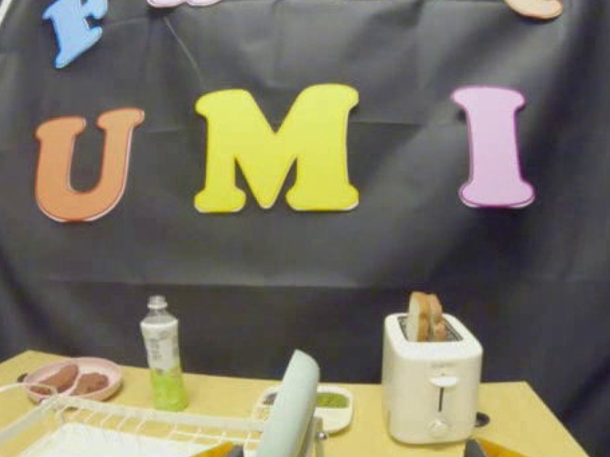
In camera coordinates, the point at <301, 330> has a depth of 35.3 inches.
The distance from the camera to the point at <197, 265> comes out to 36.4 inches.
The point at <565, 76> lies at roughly 33.2 inches from the camera.
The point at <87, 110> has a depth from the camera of 38.1 inches.
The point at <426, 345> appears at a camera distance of 21.5 inches.
